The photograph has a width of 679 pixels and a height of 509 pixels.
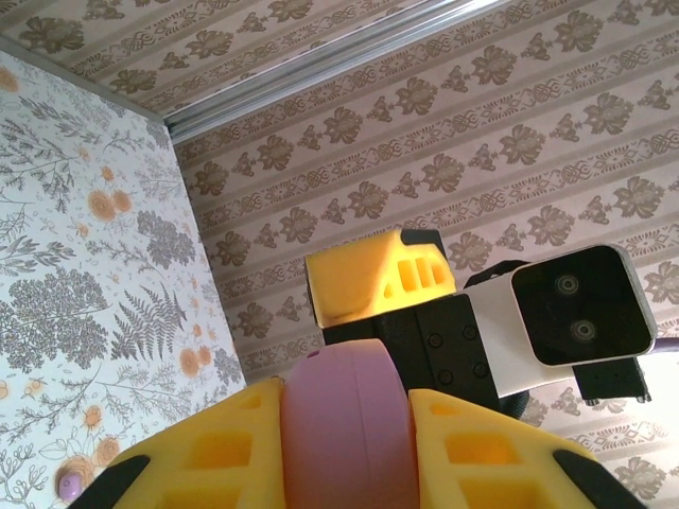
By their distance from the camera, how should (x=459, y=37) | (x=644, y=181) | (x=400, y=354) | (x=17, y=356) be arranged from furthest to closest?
(x=459, y=37), (x=644, y=181), (x=17, y=356), (x=400, y=354)

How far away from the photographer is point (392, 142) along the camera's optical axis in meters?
0.720

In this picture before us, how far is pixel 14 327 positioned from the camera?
0.363m

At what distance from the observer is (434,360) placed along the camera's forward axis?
0.178 m

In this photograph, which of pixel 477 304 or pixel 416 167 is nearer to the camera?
pixel 477 304

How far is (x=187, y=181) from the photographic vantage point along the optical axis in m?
0.800

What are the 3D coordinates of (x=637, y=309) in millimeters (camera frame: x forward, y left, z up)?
(146, -105, -19)

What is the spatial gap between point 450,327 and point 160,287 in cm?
49.7

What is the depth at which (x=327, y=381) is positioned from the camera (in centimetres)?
8.1

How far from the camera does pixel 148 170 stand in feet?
2.079

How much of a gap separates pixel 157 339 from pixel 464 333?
0.468 metres

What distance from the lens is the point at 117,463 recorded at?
6.3 cm

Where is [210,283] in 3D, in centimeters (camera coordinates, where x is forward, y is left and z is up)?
(70.0, 22.5, -4.8)

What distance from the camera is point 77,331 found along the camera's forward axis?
42.3cm

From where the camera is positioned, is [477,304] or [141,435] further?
[141,435]

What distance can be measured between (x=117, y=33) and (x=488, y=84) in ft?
1.834

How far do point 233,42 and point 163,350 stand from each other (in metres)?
0.462

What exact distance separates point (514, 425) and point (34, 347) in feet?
1.436

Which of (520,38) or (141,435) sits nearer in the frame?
(141,435)

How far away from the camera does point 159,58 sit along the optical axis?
1.981 feet

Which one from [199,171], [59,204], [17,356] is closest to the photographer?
[17,356]

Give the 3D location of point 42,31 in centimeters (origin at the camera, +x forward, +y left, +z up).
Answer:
(48.9, 35.8, 26.7)

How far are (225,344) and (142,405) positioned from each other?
0.215 metres
